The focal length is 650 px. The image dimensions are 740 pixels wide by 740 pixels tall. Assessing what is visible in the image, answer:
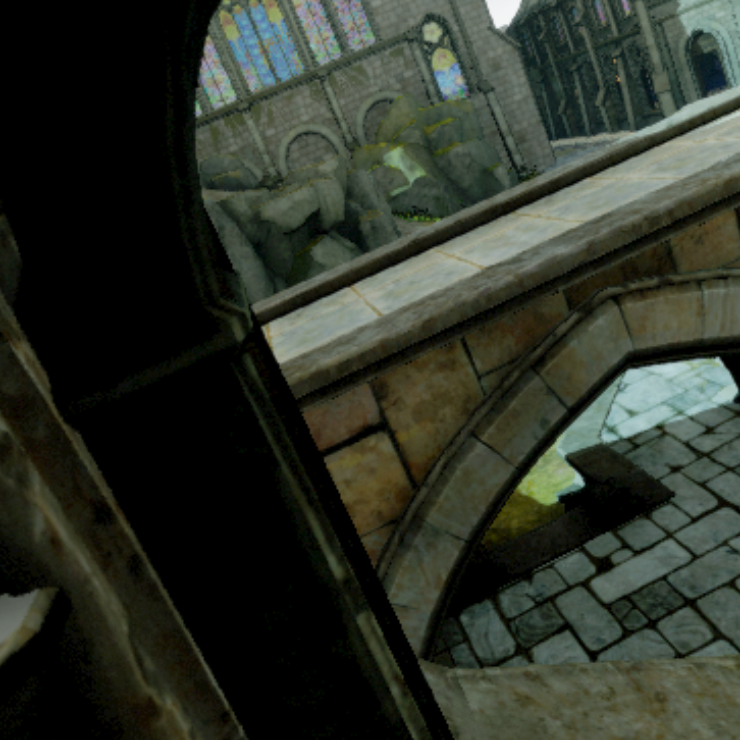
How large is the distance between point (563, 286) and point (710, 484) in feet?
19.0

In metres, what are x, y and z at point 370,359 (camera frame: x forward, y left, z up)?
(5.82, 0.00, 0.13)

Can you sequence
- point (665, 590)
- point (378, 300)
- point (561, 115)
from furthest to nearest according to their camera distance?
1. point (561, 115)
2. point (665, 590)
3. point (378, 300)

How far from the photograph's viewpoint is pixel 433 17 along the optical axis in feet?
118

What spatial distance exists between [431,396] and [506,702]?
397 cm

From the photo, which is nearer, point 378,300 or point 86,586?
point 86,586

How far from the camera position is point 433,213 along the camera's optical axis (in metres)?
33.6

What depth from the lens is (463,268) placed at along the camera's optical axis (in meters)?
7.69

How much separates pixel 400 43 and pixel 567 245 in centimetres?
3474

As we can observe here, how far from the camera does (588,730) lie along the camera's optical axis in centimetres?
224

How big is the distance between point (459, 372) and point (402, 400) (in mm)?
598

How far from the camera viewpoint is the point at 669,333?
633cm

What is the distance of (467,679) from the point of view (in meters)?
2.39

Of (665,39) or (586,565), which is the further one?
(665,39)

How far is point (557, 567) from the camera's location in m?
9.94

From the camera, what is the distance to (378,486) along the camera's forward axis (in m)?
6.34

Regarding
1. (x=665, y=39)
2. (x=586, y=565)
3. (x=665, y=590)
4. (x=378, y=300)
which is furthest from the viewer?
(x=665, y=39)

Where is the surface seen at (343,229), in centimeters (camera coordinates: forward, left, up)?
(2730, 112, 617)

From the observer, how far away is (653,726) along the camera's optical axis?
2287 mm

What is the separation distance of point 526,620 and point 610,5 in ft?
121

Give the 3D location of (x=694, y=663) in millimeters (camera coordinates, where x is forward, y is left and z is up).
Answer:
(2601, -1188, -1044)

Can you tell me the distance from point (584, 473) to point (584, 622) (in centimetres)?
317

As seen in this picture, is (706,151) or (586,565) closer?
(706,151)
